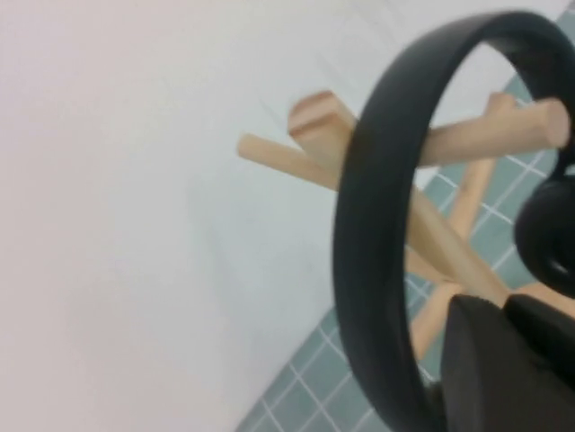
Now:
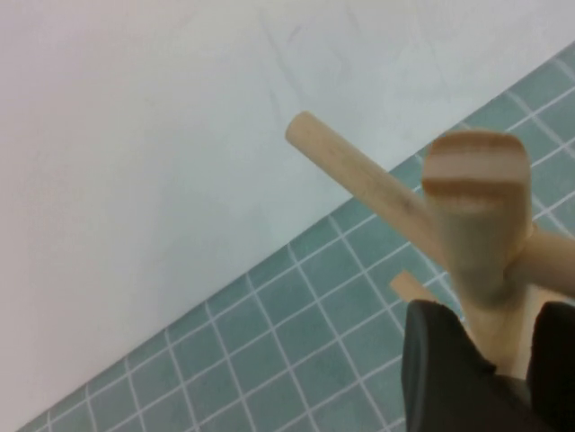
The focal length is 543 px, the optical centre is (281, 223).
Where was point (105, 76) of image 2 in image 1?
[146, 184]
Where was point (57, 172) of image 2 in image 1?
[129, 272]
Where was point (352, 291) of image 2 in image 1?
[412, 308]
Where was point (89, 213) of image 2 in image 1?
[163, 300]
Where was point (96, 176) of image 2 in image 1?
[161, 267]
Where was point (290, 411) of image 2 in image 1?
out of view
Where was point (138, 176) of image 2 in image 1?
[195, 258]
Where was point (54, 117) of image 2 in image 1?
[116, 228]
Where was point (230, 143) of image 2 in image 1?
[262, 208]
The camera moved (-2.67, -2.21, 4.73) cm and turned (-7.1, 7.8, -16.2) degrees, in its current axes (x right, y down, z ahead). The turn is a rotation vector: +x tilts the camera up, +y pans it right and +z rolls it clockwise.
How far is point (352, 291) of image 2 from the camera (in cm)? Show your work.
Same point in image 1: (412, 308)
Lens distortion: small
Corrected for the turn = (412, 308) rotated by (7.1, -7.8, 16.2) degrees = (317, 261)
Parallax in x = 317 - 352 = -35 px
Pixels from centre = 317 - 281 = 36 px
Depth = (focal length * move right - pixels from centre * move ahead) / parallax = (543 * (-2.67) - 36 * 4.73) / (-35) = (-1449.81 - 170.28) / (-35) = -1620.09 / (-35) = 46.3 cm
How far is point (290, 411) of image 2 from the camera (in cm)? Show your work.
Same point in image 1: out of view, so can't triangulate
Depth by eye ≈ 42.8 cm
